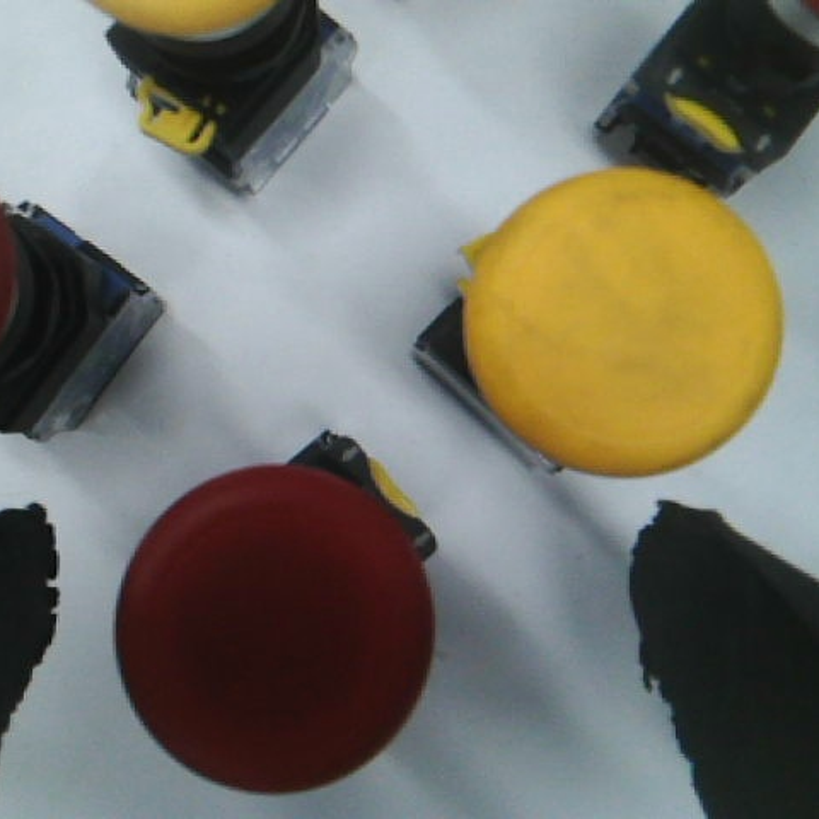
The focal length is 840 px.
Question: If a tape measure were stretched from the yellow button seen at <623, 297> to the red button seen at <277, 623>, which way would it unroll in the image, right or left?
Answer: left

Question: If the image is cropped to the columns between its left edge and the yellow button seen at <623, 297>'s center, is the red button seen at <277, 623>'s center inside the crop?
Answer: yes

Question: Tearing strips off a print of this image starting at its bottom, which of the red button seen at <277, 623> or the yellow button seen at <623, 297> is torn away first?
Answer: the red button

